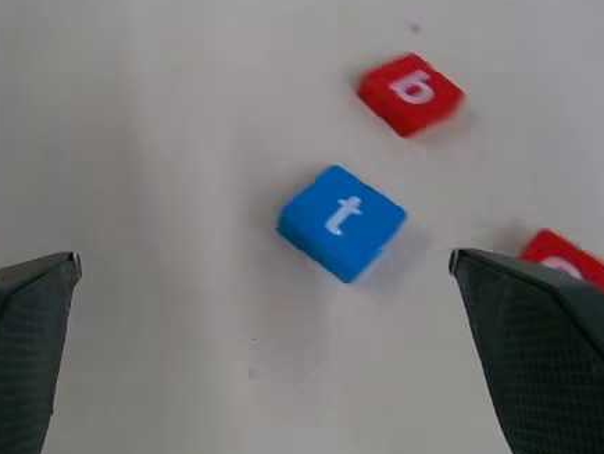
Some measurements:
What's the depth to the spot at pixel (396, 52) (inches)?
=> 9.5 inches
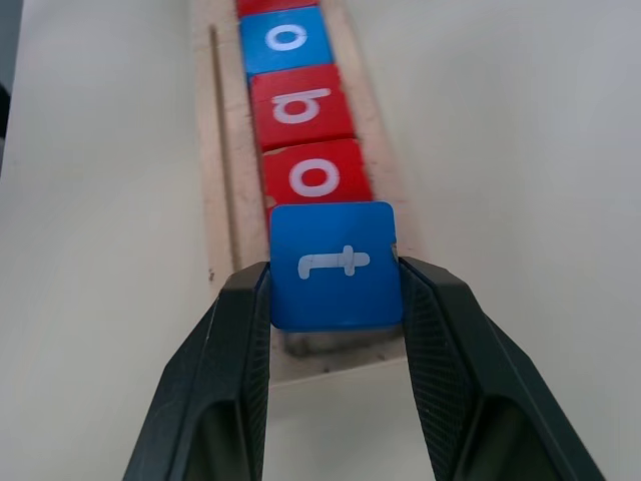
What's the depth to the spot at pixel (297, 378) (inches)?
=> 4.1 inches
